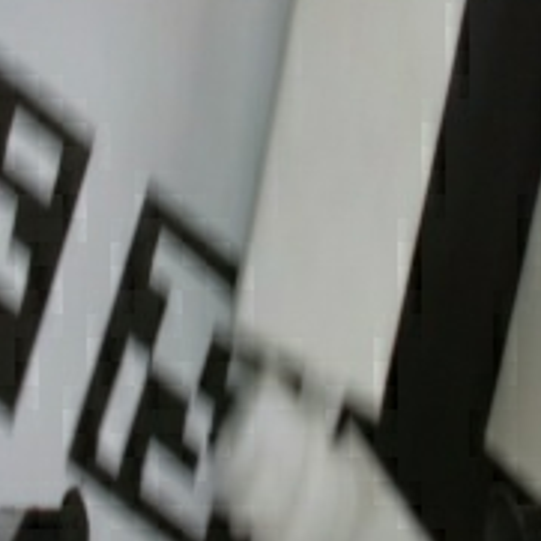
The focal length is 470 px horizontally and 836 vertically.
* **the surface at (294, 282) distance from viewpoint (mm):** 90
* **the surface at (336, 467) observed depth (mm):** 103
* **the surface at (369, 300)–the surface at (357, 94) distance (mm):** 22
